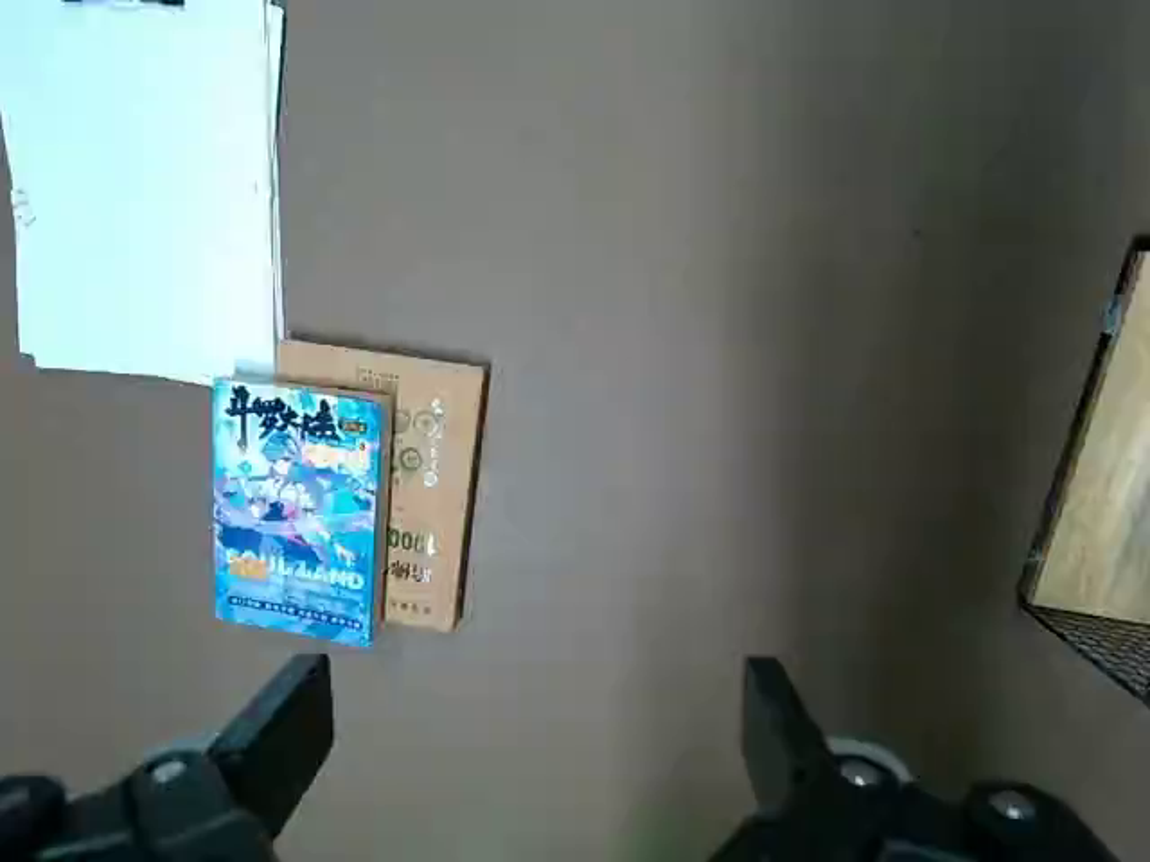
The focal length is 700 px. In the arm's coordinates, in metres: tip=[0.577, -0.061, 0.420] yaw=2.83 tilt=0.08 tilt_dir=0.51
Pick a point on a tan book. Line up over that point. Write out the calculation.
Tan book: at (437, 394)
Spot straight below the gripper: (604, 408)
Gap right in the picture ≈ -0.133 m
Gap up in the picture ≈ 0.014 m
Picture right, in the arm's axes = (cos(yaw), sin(yaw)) = (cos(2.83), sin(2.83)) = (-0.952, 0.307)
Picture up, in the arm's axes = (-sin(yaw), cos(yaw)) = (-0.307, -0.952)
Move = gap right · picture right + gap up · picture up = -0.133 · (-0.952, 0.307) + 0.014 · (-0.307, -0.952) = (0.122, -0.054) m
New position = tip + move = (0.577, -0.061) + (0.122, -0.054) = (0.699, -0.115) m
Distance to move = √(0.122² + (-0.054)²) = 0.133 m
Lined up before moving (within 0.02 m)? 0.133 ≥ 0.02, so no
